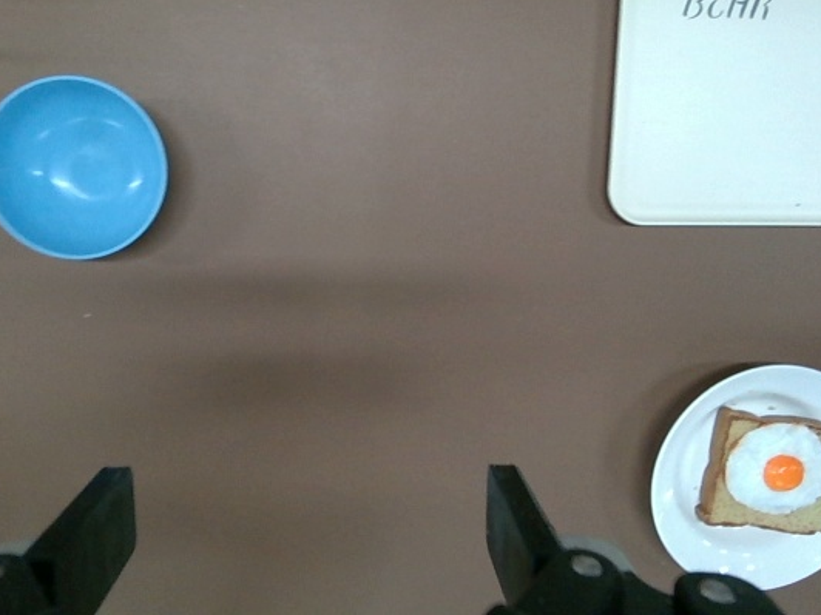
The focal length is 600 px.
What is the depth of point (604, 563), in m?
0.103
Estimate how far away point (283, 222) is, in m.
0.505
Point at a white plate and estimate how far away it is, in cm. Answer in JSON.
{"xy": [772, 560], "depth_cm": 56.3}
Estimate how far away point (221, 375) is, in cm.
51.9
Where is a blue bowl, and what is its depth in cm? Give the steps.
Pixel: (70, 159)
Edge pixels: (71, 76), (71, 258)
Span in pixels = 258 - 76 = 182 px
Physical span: about 13.4 cm
Depth = focal length * physical span / span in pixels = 600 * 13.4 / 182 = 44.2 cm
